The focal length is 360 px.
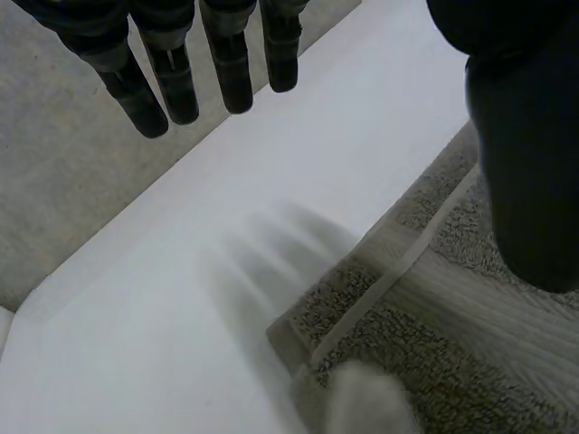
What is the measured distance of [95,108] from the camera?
51.1 centimetres

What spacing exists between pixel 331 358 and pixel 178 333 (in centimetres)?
13.4

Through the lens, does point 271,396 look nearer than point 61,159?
Yes

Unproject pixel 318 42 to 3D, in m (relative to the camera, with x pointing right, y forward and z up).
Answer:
(0.050, 0.621, 0.312)

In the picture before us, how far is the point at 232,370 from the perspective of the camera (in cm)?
20.9

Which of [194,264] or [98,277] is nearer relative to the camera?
[194,264]

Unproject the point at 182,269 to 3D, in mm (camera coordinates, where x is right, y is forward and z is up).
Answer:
(-98, 322, -45)

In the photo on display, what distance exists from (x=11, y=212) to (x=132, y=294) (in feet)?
0.992

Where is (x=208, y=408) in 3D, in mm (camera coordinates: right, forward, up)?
(-46, 199, -106)

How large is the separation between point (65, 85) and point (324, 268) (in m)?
0.472

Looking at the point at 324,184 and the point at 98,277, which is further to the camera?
the point at 98,277

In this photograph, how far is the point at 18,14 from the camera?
439 mm

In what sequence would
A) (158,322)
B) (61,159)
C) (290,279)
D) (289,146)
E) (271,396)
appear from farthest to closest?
(61,159)
(289,146)
(158,322)
(290,279)
(271,396)

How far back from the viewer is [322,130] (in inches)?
14.33

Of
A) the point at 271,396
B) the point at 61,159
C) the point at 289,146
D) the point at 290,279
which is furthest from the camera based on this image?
the point at 61,159

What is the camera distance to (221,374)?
0.211m

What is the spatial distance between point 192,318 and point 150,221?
235 mm

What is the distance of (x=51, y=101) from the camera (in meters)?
0.482

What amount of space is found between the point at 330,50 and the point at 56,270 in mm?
544

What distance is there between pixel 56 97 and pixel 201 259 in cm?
35.9

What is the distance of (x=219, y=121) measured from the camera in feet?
1.975

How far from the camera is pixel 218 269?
290mm

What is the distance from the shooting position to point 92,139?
521mm
